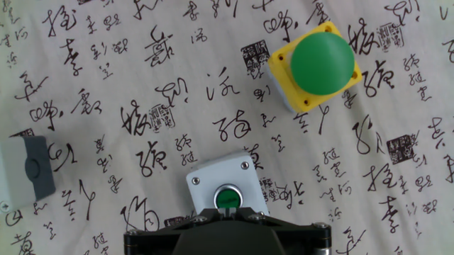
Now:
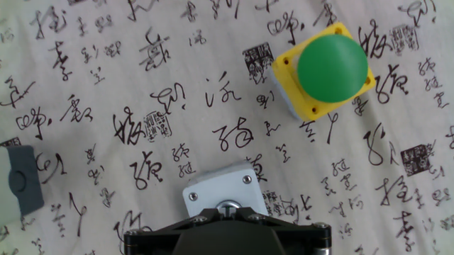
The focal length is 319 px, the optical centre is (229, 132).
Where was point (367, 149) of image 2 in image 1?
[355, 139]
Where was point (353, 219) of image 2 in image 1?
[342, 204]
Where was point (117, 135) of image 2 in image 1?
[124, 126]
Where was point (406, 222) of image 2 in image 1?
[391, 206]
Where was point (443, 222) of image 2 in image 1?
[425, 206]
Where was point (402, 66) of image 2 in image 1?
[389, 62]
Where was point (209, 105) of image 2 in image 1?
[210, 98]
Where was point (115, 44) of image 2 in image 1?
[122, 42]
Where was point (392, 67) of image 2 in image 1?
[379, 63]
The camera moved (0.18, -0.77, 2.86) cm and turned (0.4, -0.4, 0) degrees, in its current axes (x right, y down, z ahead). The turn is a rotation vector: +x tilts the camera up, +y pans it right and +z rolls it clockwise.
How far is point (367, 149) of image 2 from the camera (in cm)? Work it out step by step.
Same point in image 1: (355, 139)
Lens distortion: small
Corrected for the turn = (355, 139) rotated by (-0.4, 0.4, 0) degrees = (358, 141)
Disparity in x = 358 − 367 = -9 px, too small to triangulate
Depth by eye ≈ 36.0 cm
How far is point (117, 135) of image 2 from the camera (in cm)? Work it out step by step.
Same point in image 1: (124, 126)
Lens distortion: small
Corrected for the turn = (124, 126) rotated by (-0.4, 0.4, 0) degrees = (126, 128)
Disparity in x = 126 − 117 = 9 px, too small to triangulate
Depth by eye ≈ 36.0 cm
